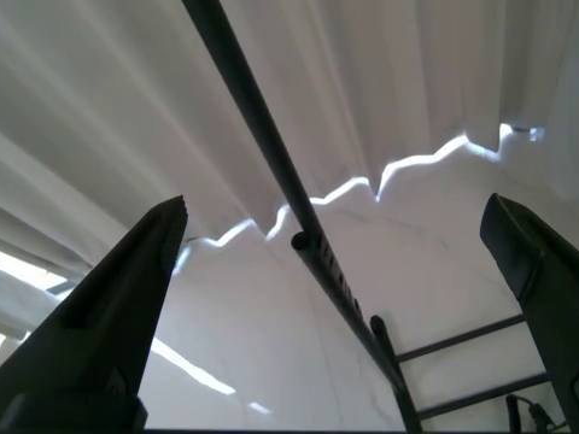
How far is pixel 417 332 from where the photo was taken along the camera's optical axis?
1044 mm

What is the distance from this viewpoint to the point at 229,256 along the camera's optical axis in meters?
1.409

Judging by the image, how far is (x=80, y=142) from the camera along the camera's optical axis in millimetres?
1053

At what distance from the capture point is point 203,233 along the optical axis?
56.79 inches

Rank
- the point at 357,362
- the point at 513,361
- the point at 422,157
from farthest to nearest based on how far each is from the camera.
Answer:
the point at 422,157, the point at 357,362, the point at 513,361

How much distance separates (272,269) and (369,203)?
1.317 feet

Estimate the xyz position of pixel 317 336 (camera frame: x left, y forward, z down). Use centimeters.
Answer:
(-8.3, 113.5, 35.0)

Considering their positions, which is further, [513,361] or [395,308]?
[395,308]

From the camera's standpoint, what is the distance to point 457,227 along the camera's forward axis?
117.4cm

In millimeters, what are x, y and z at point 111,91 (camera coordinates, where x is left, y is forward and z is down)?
(432, 960, -307)

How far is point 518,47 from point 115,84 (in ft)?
3.491

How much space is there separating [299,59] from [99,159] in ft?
2.031

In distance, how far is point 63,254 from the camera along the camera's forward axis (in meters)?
1.339

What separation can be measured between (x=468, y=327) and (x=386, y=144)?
2.034 ft

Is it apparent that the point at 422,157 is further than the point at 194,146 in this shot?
Yes

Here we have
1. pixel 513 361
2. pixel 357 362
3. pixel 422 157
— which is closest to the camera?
pixel 513 361

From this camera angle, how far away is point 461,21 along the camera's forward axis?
99.1 cm

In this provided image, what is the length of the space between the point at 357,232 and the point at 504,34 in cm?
69.6

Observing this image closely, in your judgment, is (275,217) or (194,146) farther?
(275,217)

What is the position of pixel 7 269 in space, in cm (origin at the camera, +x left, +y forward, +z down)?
(95.8, 134.6, 17.9)

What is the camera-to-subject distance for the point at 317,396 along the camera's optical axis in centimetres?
104.2

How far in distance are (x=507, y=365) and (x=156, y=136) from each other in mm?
1082

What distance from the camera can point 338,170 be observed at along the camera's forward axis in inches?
52.70
